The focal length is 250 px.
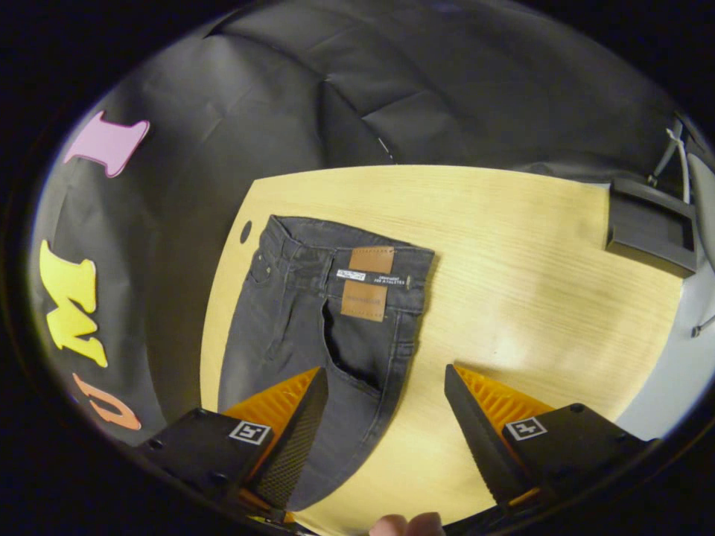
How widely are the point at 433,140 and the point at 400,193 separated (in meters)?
0.678

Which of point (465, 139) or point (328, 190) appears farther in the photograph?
point (465, 139)

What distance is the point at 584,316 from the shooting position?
0.329 feet

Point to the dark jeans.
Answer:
[322,327]

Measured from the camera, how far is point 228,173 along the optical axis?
504 mm

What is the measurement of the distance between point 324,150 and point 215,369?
755 mm

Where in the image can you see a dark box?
[650, 227]

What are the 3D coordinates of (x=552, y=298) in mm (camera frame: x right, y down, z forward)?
(130, 23, 120)

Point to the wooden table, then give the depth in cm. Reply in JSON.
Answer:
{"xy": [539, 283], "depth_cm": 12.9}

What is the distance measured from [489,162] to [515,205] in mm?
826

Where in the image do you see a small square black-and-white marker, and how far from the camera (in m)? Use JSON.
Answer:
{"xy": [249, 432], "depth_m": 0.061}

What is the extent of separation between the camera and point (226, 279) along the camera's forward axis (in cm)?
51.2

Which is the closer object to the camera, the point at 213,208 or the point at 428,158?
the point at 213,208

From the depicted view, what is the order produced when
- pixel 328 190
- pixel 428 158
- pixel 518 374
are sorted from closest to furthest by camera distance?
pixel 518 374
pixel 328 190
pixel 428 158

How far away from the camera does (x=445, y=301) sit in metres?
0.171

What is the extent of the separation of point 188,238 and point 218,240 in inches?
3.61

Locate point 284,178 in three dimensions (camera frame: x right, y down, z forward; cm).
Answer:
(-15.2, -20.6, 44.0)

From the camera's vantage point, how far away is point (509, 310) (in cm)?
13.8

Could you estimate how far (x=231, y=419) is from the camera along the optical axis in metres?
0.067

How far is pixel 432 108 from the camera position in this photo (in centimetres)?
56.1

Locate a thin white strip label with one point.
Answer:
[371, 278]

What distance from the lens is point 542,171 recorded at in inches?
26.70
